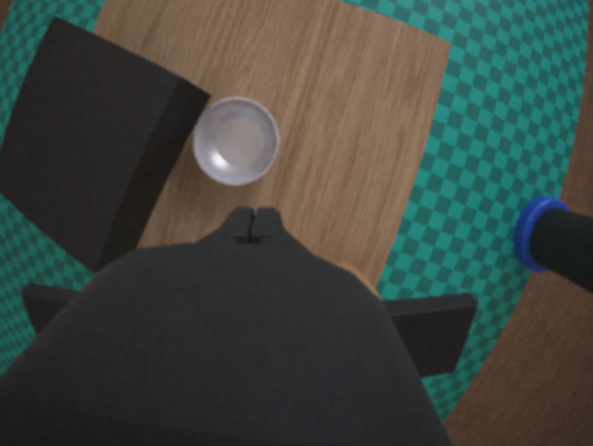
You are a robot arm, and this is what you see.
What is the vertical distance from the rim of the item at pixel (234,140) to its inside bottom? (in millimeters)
24
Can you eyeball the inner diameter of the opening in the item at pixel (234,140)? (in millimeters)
76
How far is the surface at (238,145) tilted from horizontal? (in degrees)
0
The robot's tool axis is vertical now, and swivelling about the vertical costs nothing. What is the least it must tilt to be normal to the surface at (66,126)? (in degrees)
0
